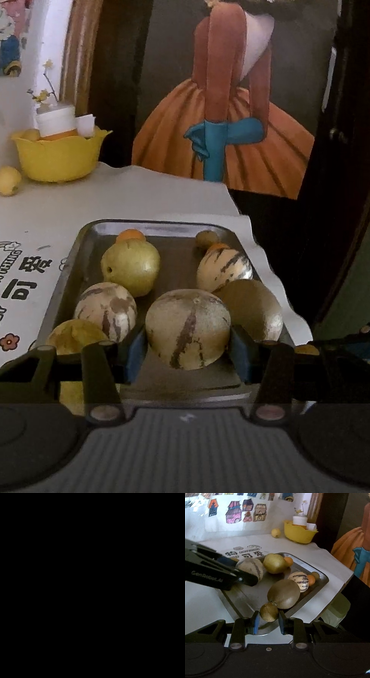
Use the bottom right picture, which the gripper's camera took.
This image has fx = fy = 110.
3D distance between the tray at x=321, y=576 and the striped melon at x=251, y=568 (cm) ... 24.6
the yellow fruit at x=275, y=563 measured width (cm) ... 5.5
camera-to-striped melon at x=251, y=568 distance (cm) ... 17.5
estimated depth of the small brown-green round fruit at x=269, y=613 (cm) ... 13.9
point-to-point distance the large brown fruit at x=283, y=593–the small brown-green round fruit at x=269, y=613 (cm) ... 6.4
